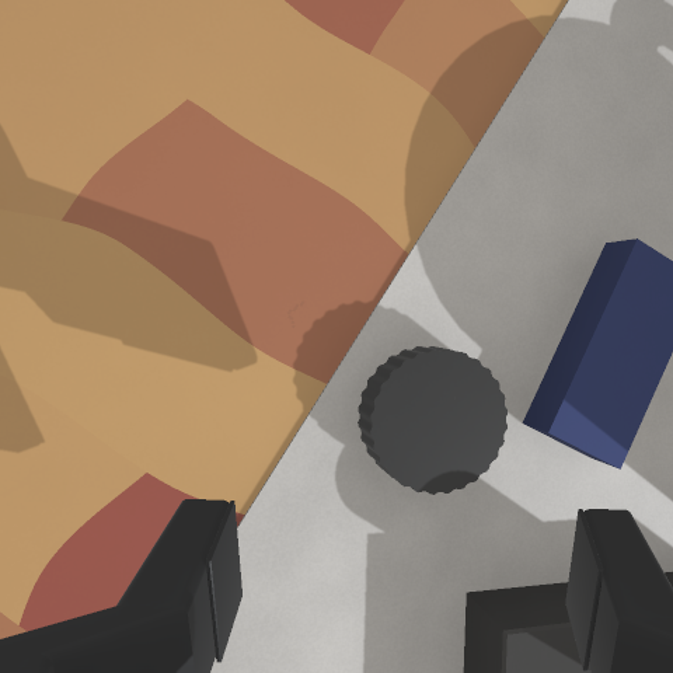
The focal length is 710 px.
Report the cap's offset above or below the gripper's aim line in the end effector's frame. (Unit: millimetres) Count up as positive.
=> 7
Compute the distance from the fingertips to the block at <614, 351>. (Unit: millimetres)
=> 83
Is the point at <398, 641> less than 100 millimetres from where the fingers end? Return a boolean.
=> True
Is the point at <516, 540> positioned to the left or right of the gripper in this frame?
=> right
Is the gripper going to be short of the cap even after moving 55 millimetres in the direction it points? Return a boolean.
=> False
